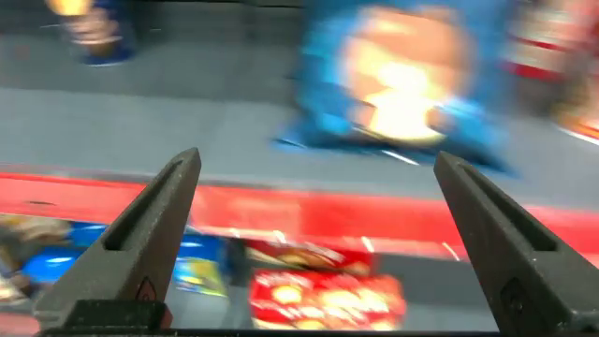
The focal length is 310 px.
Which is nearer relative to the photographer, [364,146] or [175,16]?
[364,146]

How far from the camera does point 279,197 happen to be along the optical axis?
0.253 metres

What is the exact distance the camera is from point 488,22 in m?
0.222

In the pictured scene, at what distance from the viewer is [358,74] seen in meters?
0.239

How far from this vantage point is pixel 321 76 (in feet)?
0.814

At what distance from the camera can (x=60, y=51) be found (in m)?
0.414

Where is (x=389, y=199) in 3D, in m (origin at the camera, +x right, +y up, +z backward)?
(0.072, -0.025, -0.241)

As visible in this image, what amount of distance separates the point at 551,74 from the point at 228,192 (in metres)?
0.387

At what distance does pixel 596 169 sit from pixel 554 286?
284mm

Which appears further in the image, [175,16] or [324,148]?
[175,16]

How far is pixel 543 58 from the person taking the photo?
0.346 meters

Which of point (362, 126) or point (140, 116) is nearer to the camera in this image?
point (362, 126)

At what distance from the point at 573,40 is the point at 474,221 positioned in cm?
36.6

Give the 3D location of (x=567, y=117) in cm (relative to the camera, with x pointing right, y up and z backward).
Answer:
(26.4, 4.9, -29.7)

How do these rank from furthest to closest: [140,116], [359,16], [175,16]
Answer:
[175,16]
[140,116]
[359,16]

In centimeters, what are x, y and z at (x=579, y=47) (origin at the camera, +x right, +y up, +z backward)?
(29.9, 12.8, -32.2)

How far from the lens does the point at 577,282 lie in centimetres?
6.7

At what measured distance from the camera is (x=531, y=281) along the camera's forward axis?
7.1 centimetres

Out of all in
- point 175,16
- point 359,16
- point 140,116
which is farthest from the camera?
point 175,16

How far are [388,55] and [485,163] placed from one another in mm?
128

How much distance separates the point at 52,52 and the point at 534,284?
548 mm

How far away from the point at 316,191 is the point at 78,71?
0.349m

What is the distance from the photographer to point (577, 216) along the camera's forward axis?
0.779 ft
